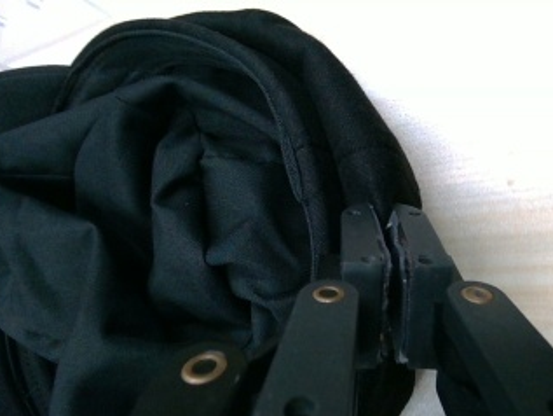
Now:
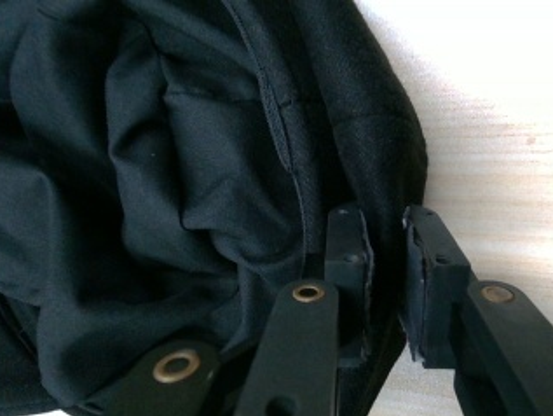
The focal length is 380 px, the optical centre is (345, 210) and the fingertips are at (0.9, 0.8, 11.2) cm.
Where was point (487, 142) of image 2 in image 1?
[473, 187]
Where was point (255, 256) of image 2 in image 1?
[268, 293]
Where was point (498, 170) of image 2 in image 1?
[485, 210]
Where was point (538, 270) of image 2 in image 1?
[535, 299]
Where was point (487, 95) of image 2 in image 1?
[469, 151]
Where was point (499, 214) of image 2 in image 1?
[492, 249]
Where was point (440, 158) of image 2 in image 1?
[434, 204]
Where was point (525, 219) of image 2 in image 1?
[516, 251]
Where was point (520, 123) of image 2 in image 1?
[499, 170]
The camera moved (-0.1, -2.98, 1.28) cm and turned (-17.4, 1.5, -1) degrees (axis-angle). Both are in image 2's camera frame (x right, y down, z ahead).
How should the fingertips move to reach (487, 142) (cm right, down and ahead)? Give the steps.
Match in image 1: (473, 187)
Lens distortion: small
Without the rotation = (473, 187) rotated by (17.4, -1.5, 1) degrees = (472, 68)
Shift in y = 68 - 142 = -74 px
Pixels from centre = 68 - 210 = -142 px
Depth = (focal length × move down - pixels from centre × move ahead) / shift = (380 × (-2.98) - (-142) × 1.28) / (-74) = (-1132.4 - (-181.76)) / (-74) = -950.64 / (-74) = 12.8 cm
Right of the camera = (x - centre x) × depth / focal length = (487 - 345) × 12.8 / 380 = 4.8 cm
Down from the camera = (y - centre y) × depth / focal length = (142 - 210) × 12.8 / 380 = -2.3 cm
From the fingertips = (right, down, depth) - fingertips = (4.8, -2.3, 12.8) - (0.9, 0.8, 11.2) = (3.9, -3.1, 1.6) cm
Is that point where the fingertips would close? no
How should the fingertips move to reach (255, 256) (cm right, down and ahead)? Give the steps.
Match in image 1: (268, 293)
Lens distortion: small
Without the rotation = (268, 293) rotated by (17.4, -1.5, 1) degrees = (259, 175)
Shift in y = 175 - 256 = -81 px
Pixels from centre = 175 - 210 = -35 px
Depth = (focal length × move down - pixels from centre × move ahead) / shift = (380 × (-2.98) - (-35) × 1.28) / (-81) = (-1132.4 - (-44.8)) / (-81) = -1087.6 / (-81) = 13.4 cm
Right of the camera = (x - centre x) × depth / focal length = (255 - 345) × 13.4 / 380 = -3.2 cm
Down from the camera = (y - centre y) × depth / focal length = (256 - 210) × 13.4 / 380 = 1.6 cm
From the fingertips = (right, down, depth) - fingertips = (-3.2, 1.6, 13.4) - (0.9, 0.8, 11.2) = (-4.1, 0.8, 2.2) cm
Is that point where the fingertips would close? no
